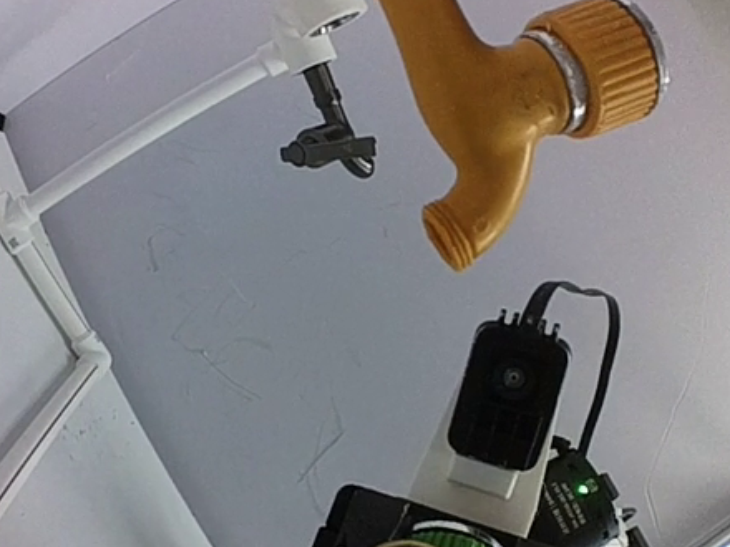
> Which of these two is further from the camera: point (x=614, y=73), point (x=548, y=516)?
point (x=548, y=516)
> Which is farther from the spot the photo was taken from, point (x=481, y=247) or point (x=364, y=254)?
point (x=364, y=254)
> Tell me the distance from the camera to point (x=687, y=153).
69.6 centimeters
> Find the distance between point (x=364, y=254) and point (x=684, y=347).
45.9 centimeters
